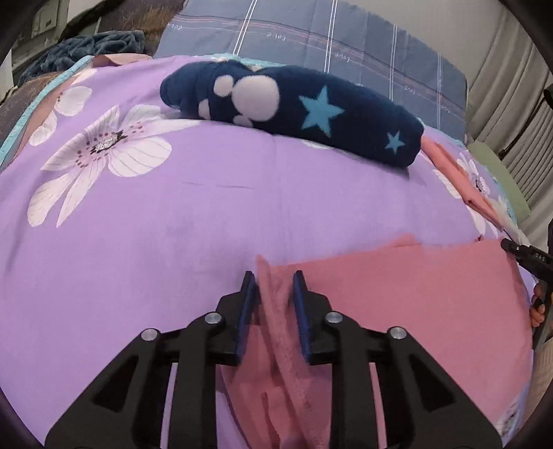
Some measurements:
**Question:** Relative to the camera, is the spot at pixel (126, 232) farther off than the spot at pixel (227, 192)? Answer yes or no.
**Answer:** No.

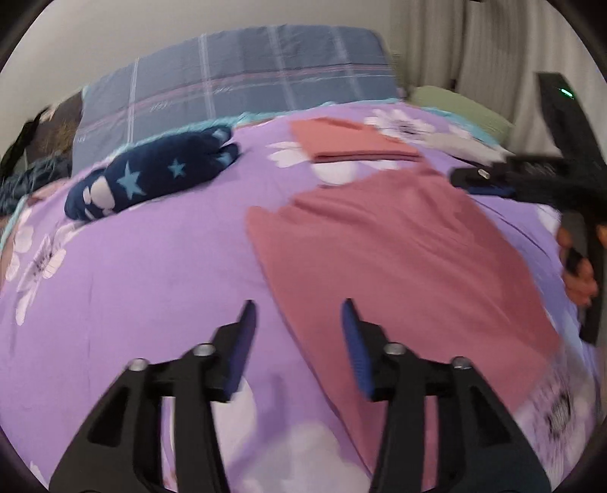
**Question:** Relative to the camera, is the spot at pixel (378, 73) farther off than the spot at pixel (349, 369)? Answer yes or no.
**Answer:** Yes.

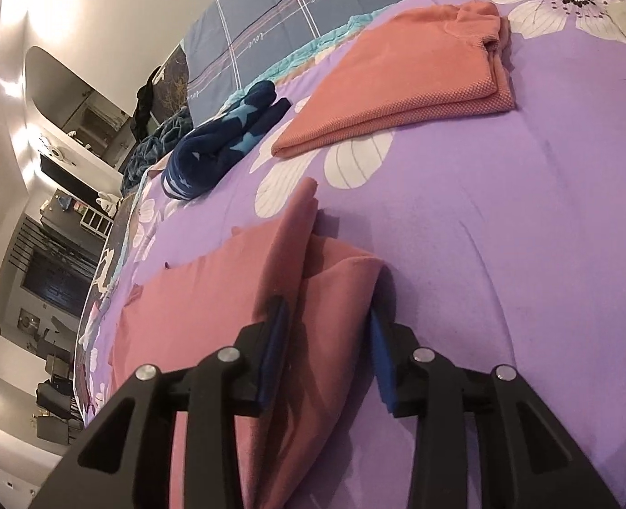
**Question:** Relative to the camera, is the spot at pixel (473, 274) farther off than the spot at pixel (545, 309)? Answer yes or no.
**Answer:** Yes.

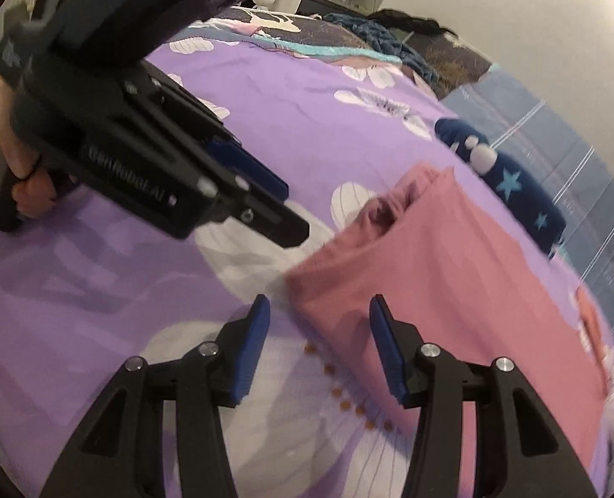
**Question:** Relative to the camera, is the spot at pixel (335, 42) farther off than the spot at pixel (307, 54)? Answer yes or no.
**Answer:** Yes.

